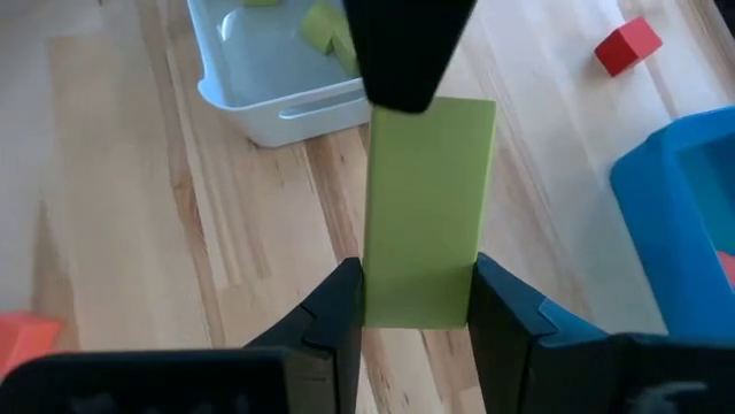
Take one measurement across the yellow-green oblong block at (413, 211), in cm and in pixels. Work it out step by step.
True size ≈ 3.0 cm
Edge pixels: (366, 209), (482, 216)
Size in pixels = √((482 − 366)² + (216 − 209)²) = 116 px
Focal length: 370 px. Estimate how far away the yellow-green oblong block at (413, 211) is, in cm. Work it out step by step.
Distance from the camera = focal length × true size / size in pixels = 370 × 3.0 / 116 = 9.6 cm
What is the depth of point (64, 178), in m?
0.271
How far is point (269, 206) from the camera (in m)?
0.279
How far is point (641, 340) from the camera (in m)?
0.037
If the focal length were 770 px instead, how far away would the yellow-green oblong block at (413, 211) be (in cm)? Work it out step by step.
Distance from the camera = focal length × true size / size in pixels = 770 × 3.0 / 116 = 19.9 cm
